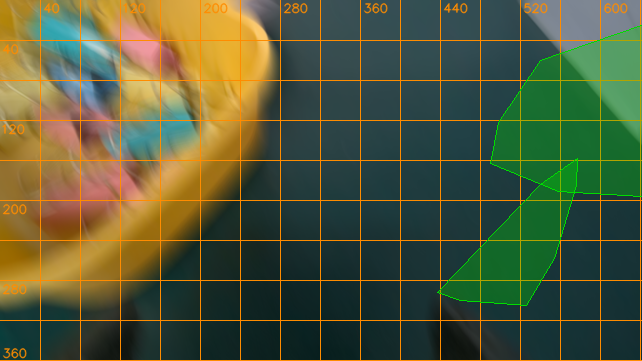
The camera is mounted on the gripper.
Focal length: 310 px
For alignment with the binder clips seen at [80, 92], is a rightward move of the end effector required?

No

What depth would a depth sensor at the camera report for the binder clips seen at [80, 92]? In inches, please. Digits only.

8.5

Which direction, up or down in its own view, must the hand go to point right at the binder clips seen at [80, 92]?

up

